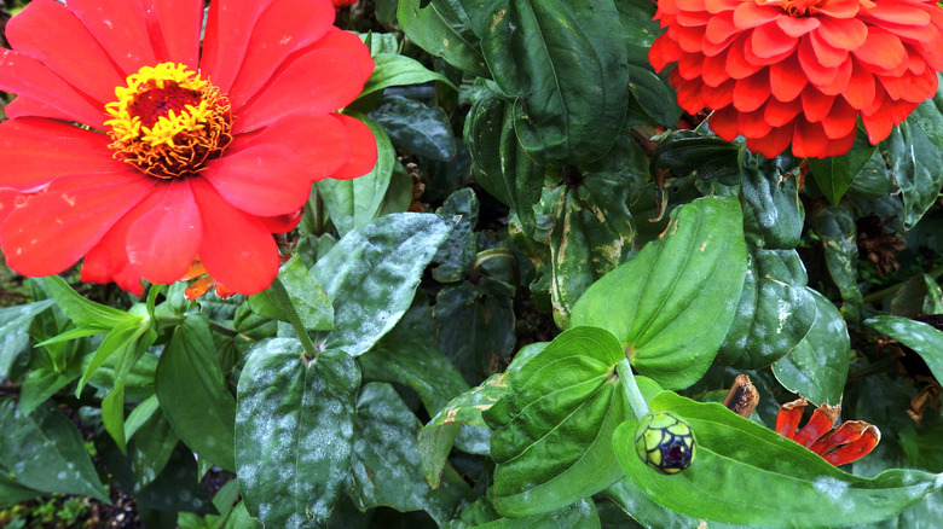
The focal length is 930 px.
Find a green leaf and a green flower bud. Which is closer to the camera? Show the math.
Green leaf: pixel (674, 294), depth ≈ 21.1 cm
Green flower bud: pixel (664, 442), depth ≈ 16.5 cm
Depths: 16.5 < 21.1
Closer to the camera: green flower bud
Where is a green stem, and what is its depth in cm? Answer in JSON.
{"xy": [294, 319], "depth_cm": 22.2}
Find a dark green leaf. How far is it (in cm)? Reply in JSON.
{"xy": [559, 424], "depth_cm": 19.8}
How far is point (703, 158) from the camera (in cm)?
25.4
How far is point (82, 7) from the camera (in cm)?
20.2
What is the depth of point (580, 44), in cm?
20.8
